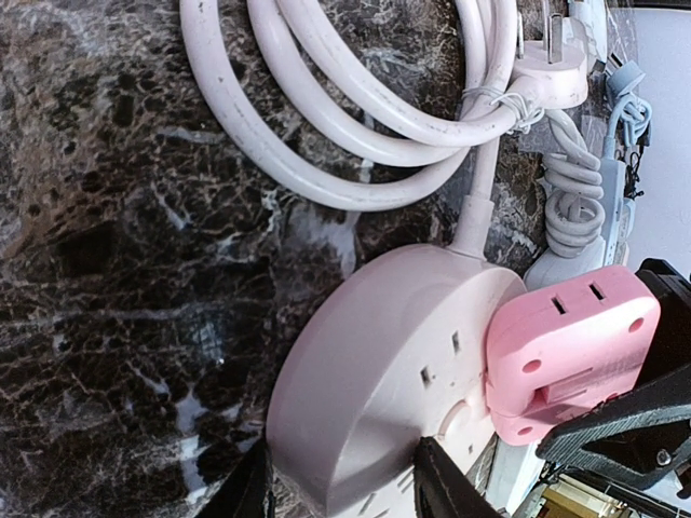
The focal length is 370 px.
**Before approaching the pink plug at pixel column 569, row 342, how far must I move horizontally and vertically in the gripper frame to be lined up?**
6.6 centimetres right, 2.8 centimetres up

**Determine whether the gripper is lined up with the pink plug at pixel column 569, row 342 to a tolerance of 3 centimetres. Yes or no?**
no

